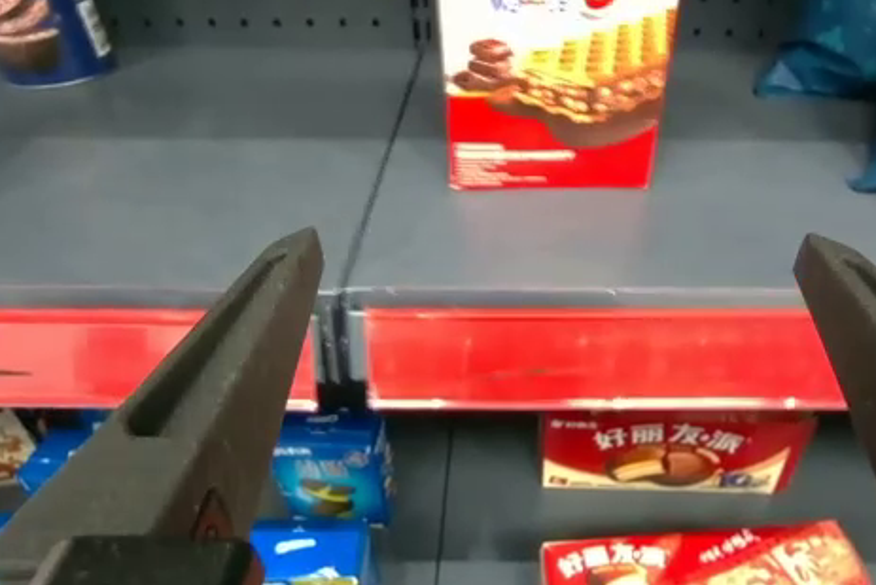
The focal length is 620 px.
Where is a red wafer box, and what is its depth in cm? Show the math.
Pixel: (763, 563)
Edge pixels: (542, 560), (859, 560)
Size in the image = 859 - 542 = 317 px
Physical size ≈ 26.0 cm
Depth = focal length * physical size / size in the image = 620 * 26.0 / 317 = 50.9 cm
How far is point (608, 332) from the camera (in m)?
0.258
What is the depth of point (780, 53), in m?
0.449
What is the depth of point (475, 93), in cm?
29.5
